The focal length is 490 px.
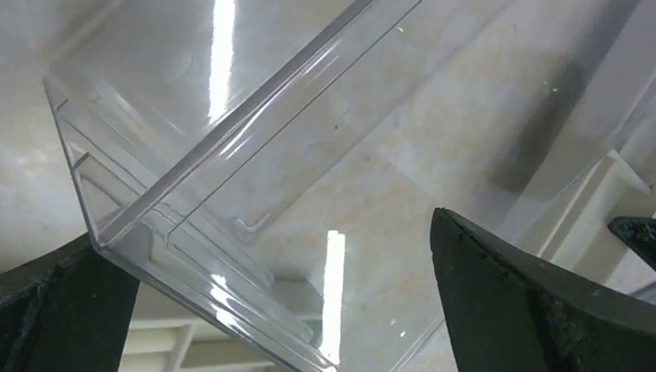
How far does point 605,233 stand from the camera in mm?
438

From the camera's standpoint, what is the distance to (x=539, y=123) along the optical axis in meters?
0.354

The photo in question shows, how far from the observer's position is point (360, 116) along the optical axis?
10.55 inches

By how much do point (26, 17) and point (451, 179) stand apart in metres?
0.262

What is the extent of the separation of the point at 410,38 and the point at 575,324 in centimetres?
20.8

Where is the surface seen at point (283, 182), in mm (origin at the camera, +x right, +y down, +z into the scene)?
(-24, -2, 260)

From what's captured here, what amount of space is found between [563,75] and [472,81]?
8.6cm

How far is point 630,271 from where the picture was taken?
0.636 meters

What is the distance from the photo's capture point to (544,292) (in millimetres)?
88

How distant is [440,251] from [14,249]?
0.165 metres

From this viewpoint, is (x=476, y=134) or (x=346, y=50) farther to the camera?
(x=476, y=134)

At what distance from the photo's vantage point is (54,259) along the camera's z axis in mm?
97

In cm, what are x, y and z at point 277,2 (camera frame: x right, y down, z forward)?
(-2.1, -7.6, 19.8)

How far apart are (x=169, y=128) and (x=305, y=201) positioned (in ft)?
0.327

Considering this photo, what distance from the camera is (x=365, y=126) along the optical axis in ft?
0.895

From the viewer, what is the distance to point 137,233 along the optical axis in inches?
5.34

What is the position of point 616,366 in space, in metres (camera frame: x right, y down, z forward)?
(0.038, 0.024, 0.069)

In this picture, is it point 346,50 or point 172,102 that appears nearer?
point 172,102

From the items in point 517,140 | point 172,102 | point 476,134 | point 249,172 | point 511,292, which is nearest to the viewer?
point 511,292

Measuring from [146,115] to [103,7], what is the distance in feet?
0.149

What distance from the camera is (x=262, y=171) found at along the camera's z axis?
0.248 m

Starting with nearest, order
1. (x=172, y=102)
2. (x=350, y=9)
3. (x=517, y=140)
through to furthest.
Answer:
1. (x=172, y=102)
2. (x=350, y=9)
3. (x=517, y=140)

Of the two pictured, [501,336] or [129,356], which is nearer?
[501,336]
